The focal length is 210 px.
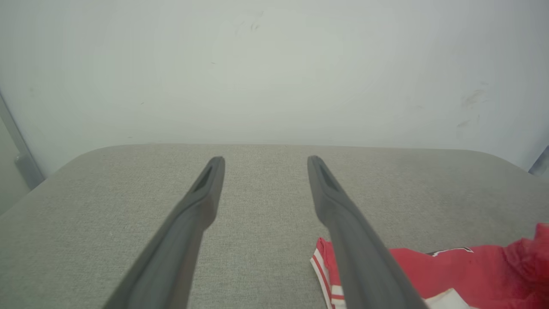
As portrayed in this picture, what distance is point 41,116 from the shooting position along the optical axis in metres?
0.598

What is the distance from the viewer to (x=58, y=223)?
10.73 inches

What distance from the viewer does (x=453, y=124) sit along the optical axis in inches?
28.73

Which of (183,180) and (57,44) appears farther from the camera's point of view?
(57,44)

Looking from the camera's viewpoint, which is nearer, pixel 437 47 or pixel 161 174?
pixel 161 174

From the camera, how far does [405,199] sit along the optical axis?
35.2 cm

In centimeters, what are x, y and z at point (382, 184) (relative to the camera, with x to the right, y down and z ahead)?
(20.3, 7.1, 38.5)

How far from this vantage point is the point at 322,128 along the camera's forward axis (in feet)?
2.263

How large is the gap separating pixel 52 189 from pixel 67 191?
0.033m

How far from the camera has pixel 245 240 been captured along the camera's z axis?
0.267 meters

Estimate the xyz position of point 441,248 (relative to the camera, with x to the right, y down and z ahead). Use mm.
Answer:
(229, 139, 274)

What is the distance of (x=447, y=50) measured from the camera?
606 millimetres

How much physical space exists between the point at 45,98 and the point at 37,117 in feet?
0.255

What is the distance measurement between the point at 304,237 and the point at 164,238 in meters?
0.247

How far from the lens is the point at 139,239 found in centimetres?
25.8

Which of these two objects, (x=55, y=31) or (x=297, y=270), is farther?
(x=55, y=31)

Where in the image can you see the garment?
(472, 266)

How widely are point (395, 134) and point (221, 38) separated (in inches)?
25.15
